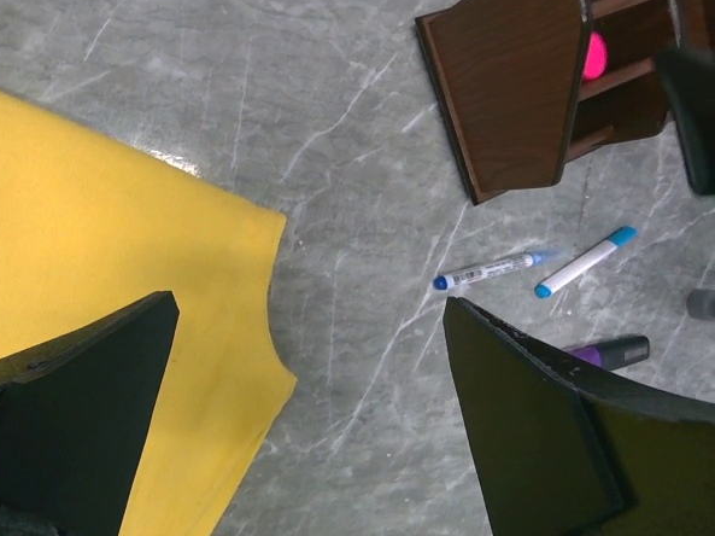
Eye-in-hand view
Q: so is the yellow cloth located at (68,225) left of the tool tip or what
A: yep
Q: does the tool need to go right to center on the white marker located at (622,234)
A: yep
Q: Relative to my fingertips, how far to the side is the brown organiser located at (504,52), in m?
A: right by 0.112 metres
Q: Along the tool's pointing axis, how far past the tip is the brown organiser, in m?
A: approximately 0.197 metres
Q: What forward distance along the gripper's pointing direction separates the fingertips from the white marker located at (622,234), in m?
A: approximately 0.209 metres
Q: Along the gripper's axis, how far is the yellow cloth ahead of the jaws, in m?
A: approximately 0.091 metres
